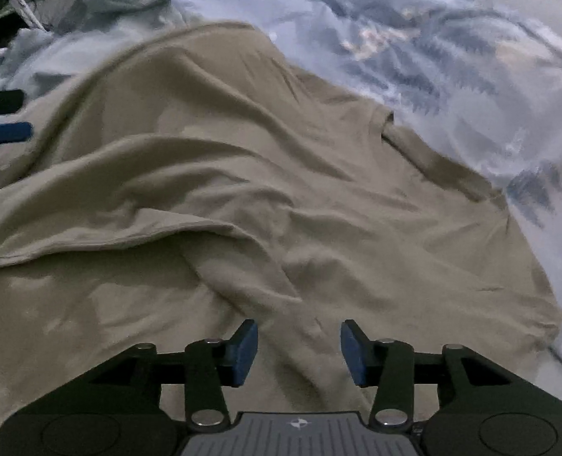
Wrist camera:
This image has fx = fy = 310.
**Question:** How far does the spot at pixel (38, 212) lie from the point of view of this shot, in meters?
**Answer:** 0.184m or so.

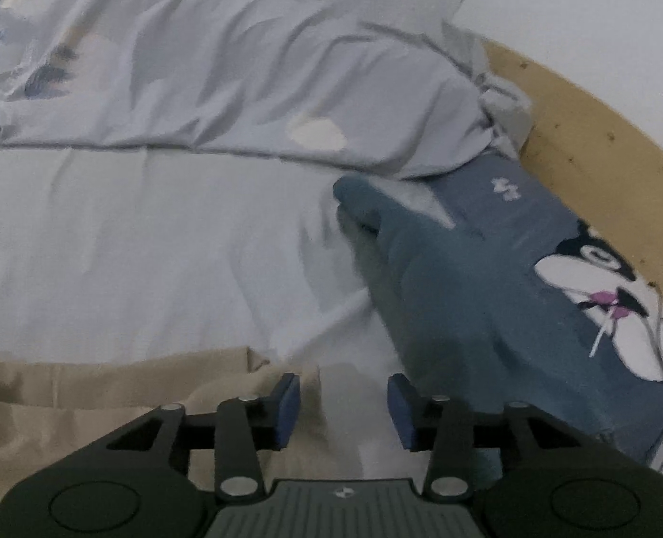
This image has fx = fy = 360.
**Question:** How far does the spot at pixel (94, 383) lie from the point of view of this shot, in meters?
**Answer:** 0.158m or so.

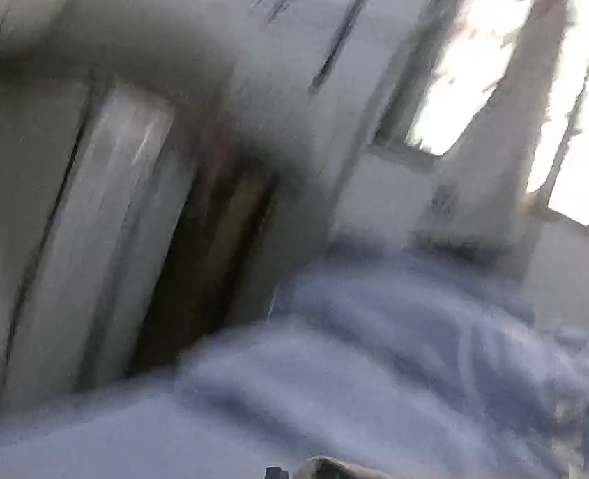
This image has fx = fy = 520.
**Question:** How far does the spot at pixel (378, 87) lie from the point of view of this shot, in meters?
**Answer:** 1.381m or so.

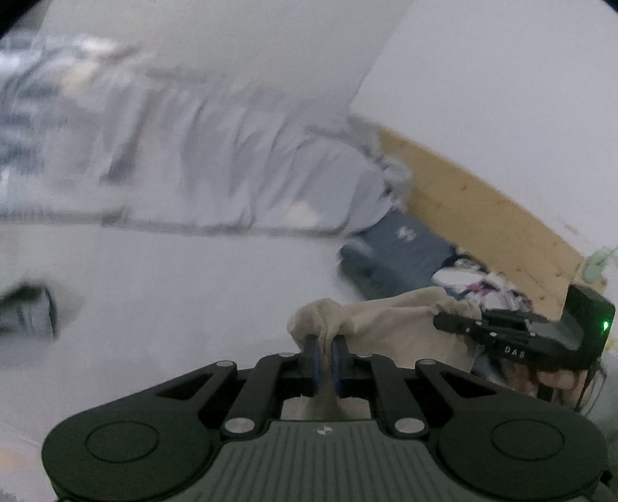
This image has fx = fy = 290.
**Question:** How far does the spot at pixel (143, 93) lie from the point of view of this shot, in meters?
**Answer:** 0.469m or so.

